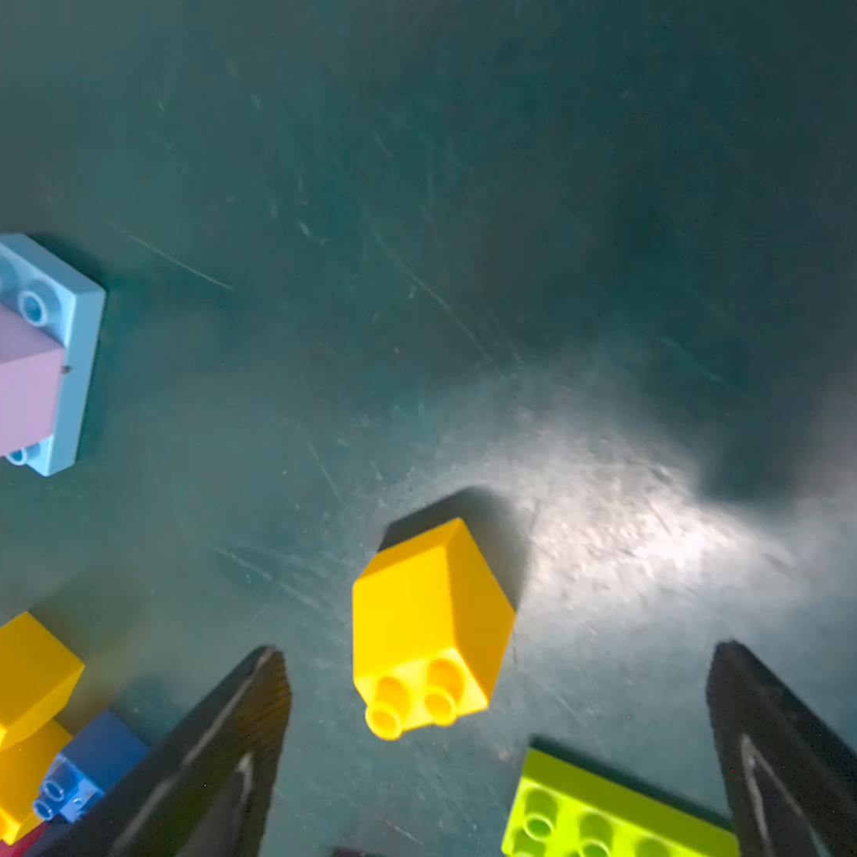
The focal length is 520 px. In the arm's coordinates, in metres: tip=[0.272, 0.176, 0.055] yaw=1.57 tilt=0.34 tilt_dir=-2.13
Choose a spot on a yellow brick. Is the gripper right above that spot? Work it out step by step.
Yellow brick: pixel (431, 626)
Going straight down, the gripper lands at: (532, 545)
Error right in the picture ≈ -0.018 m
Error up in the picture ≈ -0.008 m
Picture right, in the arm's axes = (cos(yaw), sin(yaw)) = (cos(1.57), sin(1.57)) = (0.001, 1.000)
Picture up, in the arm's axes = (-sin(yaw), cos(yaw)) = (-1.000, 0.001)
Move = error right × picture right + error up × picture up = -0.018 × (0.001, 1.000) + (-0.008) × (-1.000, 0.001) = (0.008, -0.018) m
New position = tip + move = (0.272, 0.176) + (0.008, -0.018) = (0.280, 0.158) m
Distance to move = √(0.008² + (-0.018)²) = 0.01970 m
Lined up (within 0.02 m)? 0.01970 < 0.02, so yes
